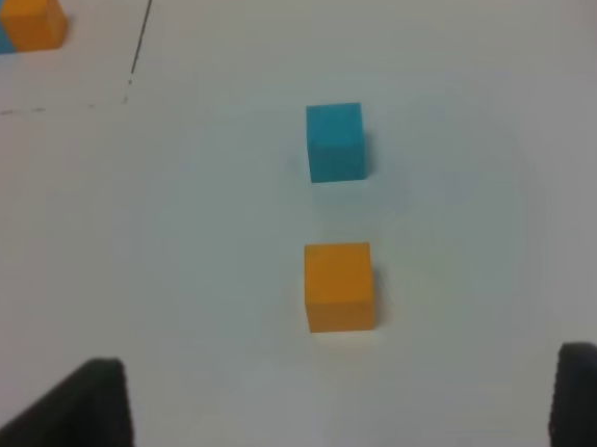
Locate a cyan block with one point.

(336,141)

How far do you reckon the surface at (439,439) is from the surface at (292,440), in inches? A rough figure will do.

~3 inches

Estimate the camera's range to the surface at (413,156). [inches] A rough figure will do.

That's 19 inches.

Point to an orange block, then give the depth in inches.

(339,287), 14 inches

